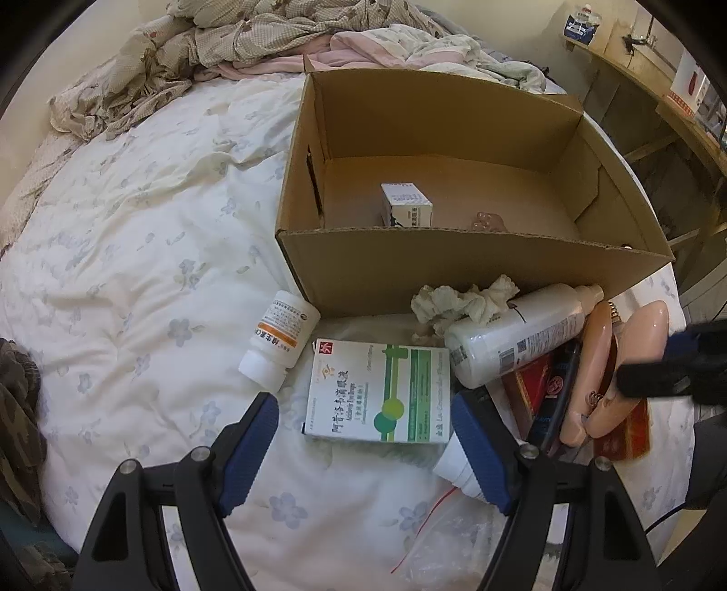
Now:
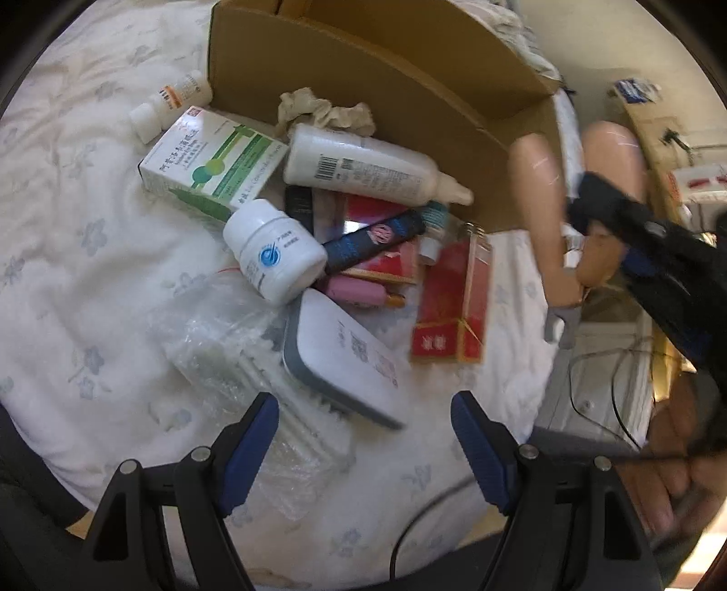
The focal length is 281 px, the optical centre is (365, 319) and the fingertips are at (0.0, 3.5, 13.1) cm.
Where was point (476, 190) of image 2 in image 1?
[599, 278]
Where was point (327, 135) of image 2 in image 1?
[492, 326]
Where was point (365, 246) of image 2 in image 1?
[556, 414]
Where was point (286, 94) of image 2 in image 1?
[419, 297]
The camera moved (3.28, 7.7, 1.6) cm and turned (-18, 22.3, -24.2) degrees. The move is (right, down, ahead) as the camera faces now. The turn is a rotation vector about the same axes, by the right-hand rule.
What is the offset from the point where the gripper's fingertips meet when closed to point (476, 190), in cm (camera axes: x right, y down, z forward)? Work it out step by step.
Match in image 1: (599, 278)
Lens distortion: too large to triangulate
Depth ≈ 18.6 cm
Right of the camera ≈ 8.5 cm
Down from the camera ≈ -9.9 cm
From the fingertips = (right, down, depth) − fingertips = (8.5, -9.9, 18.6) − (0.0, 3.5, 13.1) = (8.5, -13.4, 5.5) cm
Between the fingers? no
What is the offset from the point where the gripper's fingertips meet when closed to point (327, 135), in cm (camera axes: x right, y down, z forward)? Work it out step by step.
Match in image 1: (492, 326)
Lens distortion: too large to triangulate
Depth ≈ 12.8 cm
Right of the camera ≈ -2.1 cm
Down from the camera ≈ -10.0 cm
From the fingertips = (right, down, depth) − fingertips = (-2.1, -10.0, 12.8) − (0.0, 3.5, 13.1) = (-2.1, -13.5, -0.3) cm
Between the fingers? no
